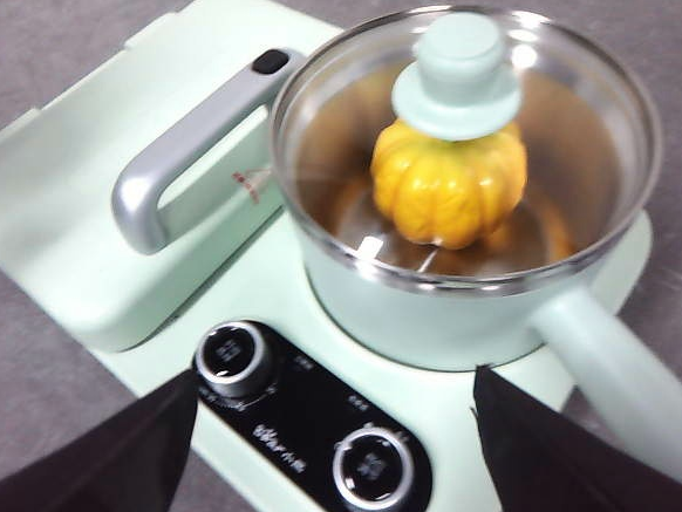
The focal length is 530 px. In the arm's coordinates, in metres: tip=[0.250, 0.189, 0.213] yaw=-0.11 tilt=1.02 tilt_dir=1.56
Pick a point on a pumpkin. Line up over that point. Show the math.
Pumpkin: at (447, 190)
Where the gripper would land: (379, 502)
Error right in the picture ≈ 0.043 m
Error up in the picture ≈ 0.132 m
Picture right, in the arm's axes = (cos(yaw), sin(yaw)) = (cos(-0.11), sin(-0.11)) = (0.994, -0.110)
Picture up, in the arm's axes = (-sin(yaw), cos(yaw)) = (0.110, 0.994)
Move = error right * picture right + error up * picture up = 0.043 * (0.994, -0.110) + 0.132 * (0.110, 0.994) = (0.057, 0.126) m
Goal = tip + move = (0.250, 0.189) + (0.057, 0.126) = (0.307, 0.315) m
Distance to move = sqrt(0.057^2 + 0.126^2) = 0.138 m
Lined up before the move (within 0.02 m)? 0.138 >= 0.02, so no
